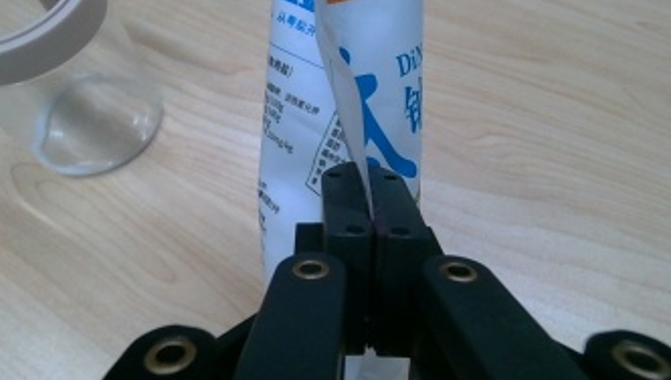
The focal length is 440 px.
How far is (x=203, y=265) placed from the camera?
0.217 meters

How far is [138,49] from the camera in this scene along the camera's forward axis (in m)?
0.288

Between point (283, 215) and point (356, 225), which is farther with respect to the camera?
point (283, 215)

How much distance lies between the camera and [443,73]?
27.4 cm

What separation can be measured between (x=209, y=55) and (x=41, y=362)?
0.642ft

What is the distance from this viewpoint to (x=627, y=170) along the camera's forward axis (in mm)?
240

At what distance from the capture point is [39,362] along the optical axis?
0.643 ft

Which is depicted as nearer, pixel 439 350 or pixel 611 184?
pixel 439 350

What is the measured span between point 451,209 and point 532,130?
72mm

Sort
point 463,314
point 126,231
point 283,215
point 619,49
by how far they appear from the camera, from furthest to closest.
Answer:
1. point 619,49
2. point 126,231
3. point 283,215
4. point 463,314

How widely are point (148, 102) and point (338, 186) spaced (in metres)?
0.183

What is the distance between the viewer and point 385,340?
0.273 ft

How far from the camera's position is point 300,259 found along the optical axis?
7.6cm

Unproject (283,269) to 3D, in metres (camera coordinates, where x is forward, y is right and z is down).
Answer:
(0.073, -0.009, 0.013)

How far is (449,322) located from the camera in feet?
0.209

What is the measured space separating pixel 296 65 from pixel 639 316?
0.197 m

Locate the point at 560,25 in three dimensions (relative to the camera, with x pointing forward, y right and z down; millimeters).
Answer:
(293, 149, -109)
